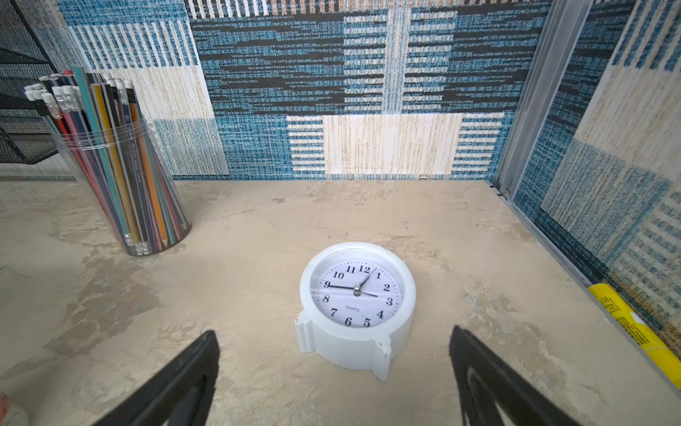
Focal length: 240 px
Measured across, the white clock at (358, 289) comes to 9.9 centimetres.
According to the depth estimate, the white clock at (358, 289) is 22.8 centimetres from the camera.
